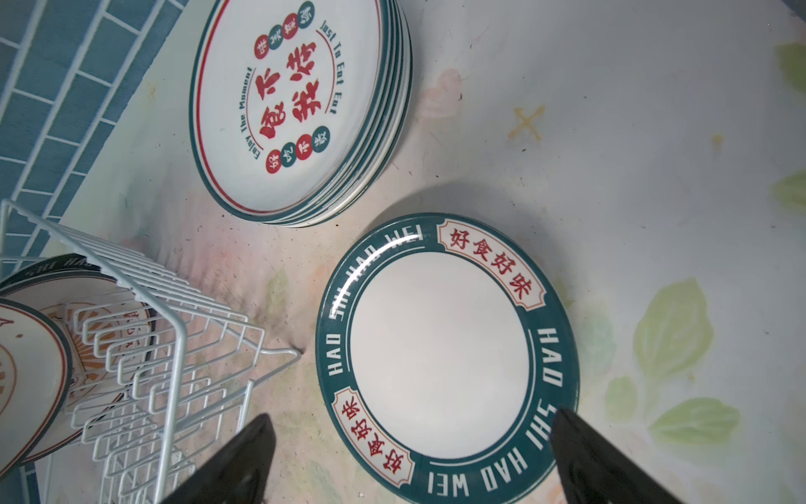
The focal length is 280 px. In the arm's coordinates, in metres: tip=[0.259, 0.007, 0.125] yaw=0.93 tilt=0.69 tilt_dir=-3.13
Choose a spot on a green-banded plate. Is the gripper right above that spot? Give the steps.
Green-banded plate: pixel (435, 348)
Spot straight below the gripper: (477, 355)
Offset right in the image ≈ -0.029 m
Offset up in the image ≈ 0.001 m
Image right, in the arm's axes = (cos(yaw), sin(yaw)) = (cos(0.93), sin(0.93)) = (0.598, 0.802)
Image up, in the arm's axes = (-sin(yaw), cos(yaw)) = (-0.802, 0.598)
Move = offset right × image right + offset up × image up = -0.029 × (0.598, 0.802) + 0.001 × (-0.802, 0.598) = (-0.018, -0.023) m
Target = tip + move = (0.259, 0.007) + (-0.018, -0.023) = (0.241, -0.016) m
Distance to move = √((-0.018)² + (-0.023)²) = 0.029 m
Lined up (within 0.02 m)? 0.029 ≥ 0.02, so no
